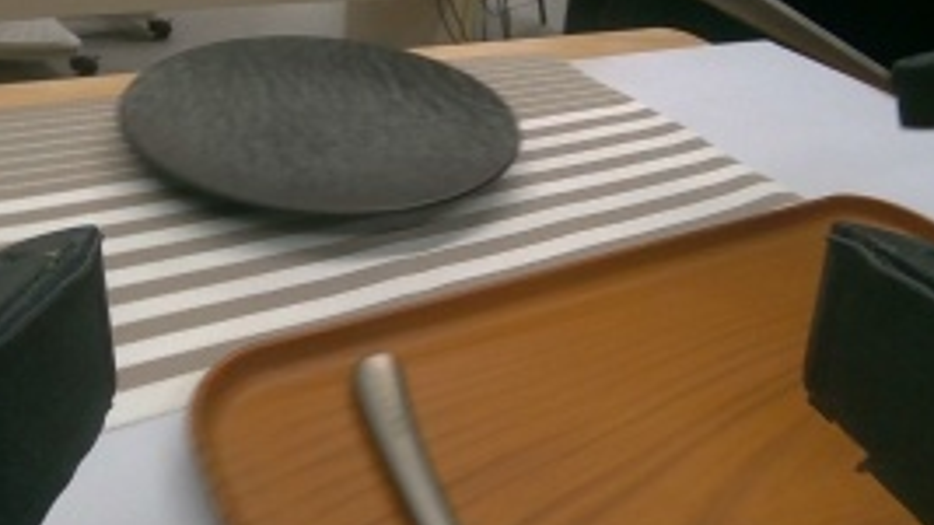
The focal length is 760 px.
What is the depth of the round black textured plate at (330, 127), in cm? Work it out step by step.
Actual size ≈ 20.3 cm
Edge pixels: (120, 124), (515, 124)
Size in pixels = 515 - 120 = 395 px
Depth = focal length × actual size / size in pixels = 760 × 20.3 / 395 = 39.1 cm
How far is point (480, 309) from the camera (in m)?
0.298
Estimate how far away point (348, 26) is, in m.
2.180
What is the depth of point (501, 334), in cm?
29.2
